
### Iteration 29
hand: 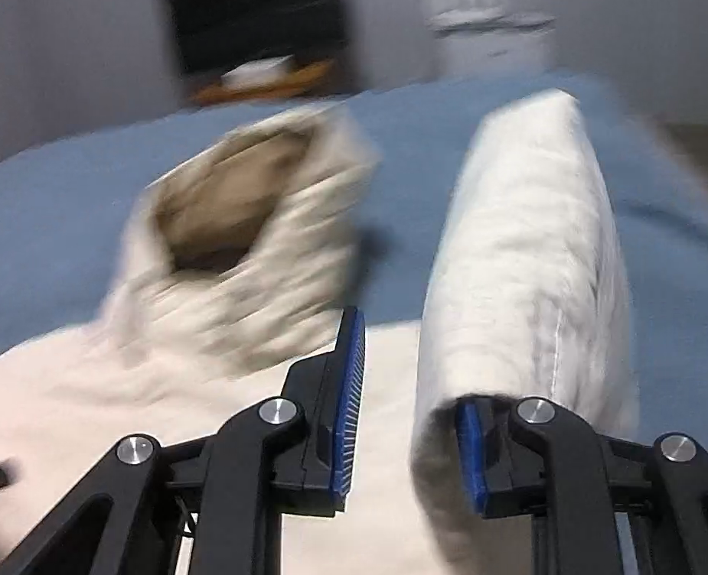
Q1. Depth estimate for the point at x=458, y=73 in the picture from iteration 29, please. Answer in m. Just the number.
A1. 1.525

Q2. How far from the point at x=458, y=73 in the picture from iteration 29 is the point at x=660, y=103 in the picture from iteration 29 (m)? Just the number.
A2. 0.946


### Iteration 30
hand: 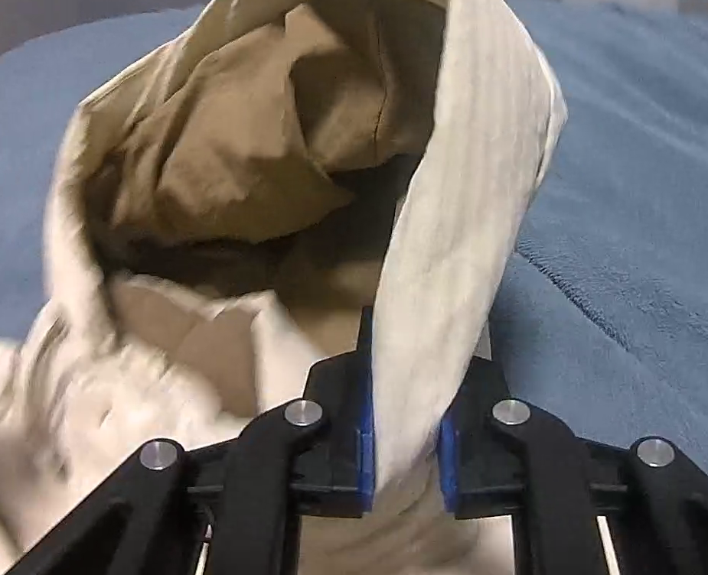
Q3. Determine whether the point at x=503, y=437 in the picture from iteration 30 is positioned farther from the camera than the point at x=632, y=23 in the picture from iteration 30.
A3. no

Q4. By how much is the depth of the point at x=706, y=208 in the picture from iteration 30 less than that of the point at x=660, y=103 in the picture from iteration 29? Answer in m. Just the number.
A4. 1.350

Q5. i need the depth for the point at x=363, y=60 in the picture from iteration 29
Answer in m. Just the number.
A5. 1.661

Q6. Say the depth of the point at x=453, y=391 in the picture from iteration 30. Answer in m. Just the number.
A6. 0.091

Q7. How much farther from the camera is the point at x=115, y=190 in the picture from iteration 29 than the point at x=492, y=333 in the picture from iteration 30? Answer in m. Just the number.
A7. 0.559

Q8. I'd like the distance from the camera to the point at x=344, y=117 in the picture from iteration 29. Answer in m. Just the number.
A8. 0.885

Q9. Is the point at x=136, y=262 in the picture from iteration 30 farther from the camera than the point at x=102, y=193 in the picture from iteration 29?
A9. no

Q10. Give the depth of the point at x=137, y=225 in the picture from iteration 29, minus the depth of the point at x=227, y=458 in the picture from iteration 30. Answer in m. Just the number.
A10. 0.431

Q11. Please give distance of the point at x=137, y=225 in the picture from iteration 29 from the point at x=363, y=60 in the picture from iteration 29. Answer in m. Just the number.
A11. 1.427

